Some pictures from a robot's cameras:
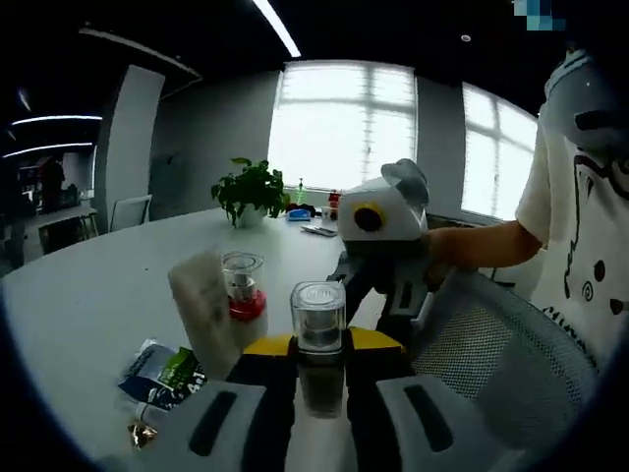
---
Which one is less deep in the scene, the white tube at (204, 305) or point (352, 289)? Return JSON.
{"value": "white tube at (204, 305)"}

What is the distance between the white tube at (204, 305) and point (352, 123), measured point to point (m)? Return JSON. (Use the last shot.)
{"value_m": 2.5}

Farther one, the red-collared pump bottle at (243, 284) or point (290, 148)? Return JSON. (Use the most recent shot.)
{"value": "point (290, 148)"}

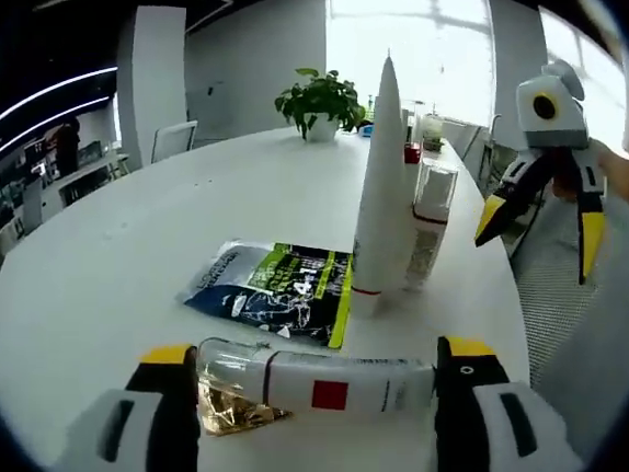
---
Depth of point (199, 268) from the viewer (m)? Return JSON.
{"value_m": 0.2}

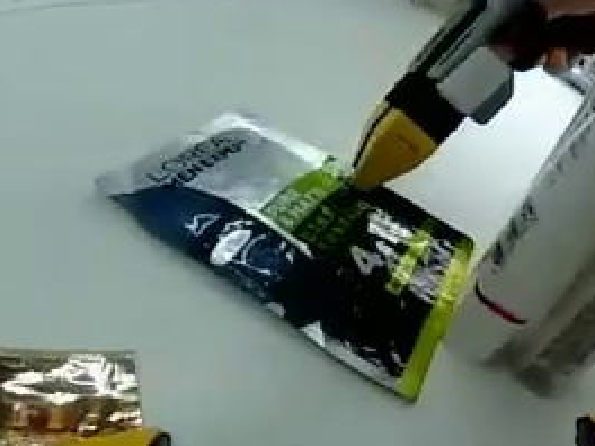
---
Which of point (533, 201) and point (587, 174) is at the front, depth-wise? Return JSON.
{"value": "point (587, 174)"}

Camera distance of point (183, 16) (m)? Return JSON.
{"value_m": 0.4}

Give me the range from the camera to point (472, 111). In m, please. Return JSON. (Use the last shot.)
{"value_m": 0.2}

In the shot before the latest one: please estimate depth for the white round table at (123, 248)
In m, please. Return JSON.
{"value_m": 0.3}

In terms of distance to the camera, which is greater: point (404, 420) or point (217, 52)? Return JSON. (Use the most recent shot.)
{"value": "point (217, 52)"}

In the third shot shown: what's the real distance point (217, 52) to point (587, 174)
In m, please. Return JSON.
{"value_m": 0.3}

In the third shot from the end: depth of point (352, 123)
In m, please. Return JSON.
{"value_m": 2.2}

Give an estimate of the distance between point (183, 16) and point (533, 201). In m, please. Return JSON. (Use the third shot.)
{"value_m": 0.3}

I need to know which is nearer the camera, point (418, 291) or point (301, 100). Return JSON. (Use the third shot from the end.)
{"value": "point (418, 291)"}

